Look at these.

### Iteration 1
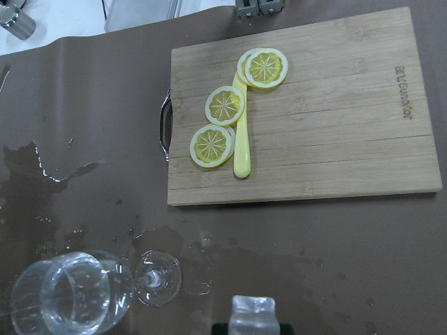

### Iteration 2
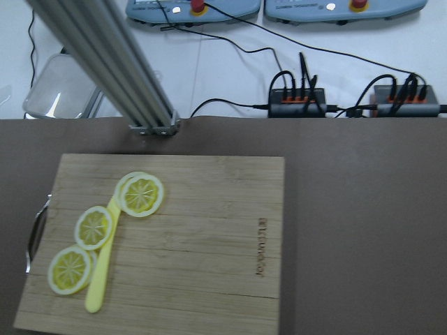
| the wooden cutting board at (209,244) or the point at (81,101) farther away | the point at (81,101) |
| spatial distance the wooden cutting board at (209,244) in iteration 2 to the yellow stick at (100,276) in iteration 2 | 0.142 meters |
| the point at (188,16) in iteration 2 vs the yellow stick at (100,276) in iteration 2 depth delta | 0.263 meters |
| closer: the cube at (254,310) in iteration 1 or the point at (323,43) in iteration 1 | the cube at (254,310) in iteration 1 |
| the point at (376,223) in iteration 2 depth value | 0.395 meters |
